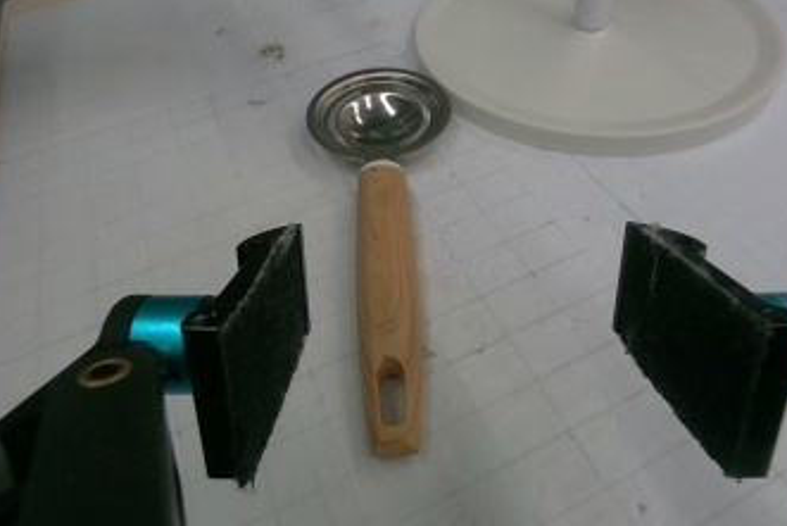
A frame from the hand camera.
What's the camera depth reading for the wooden handle, in centimetres?
19.6

What gripper opening do I need for the wooden handle, in centimetres?
2.1

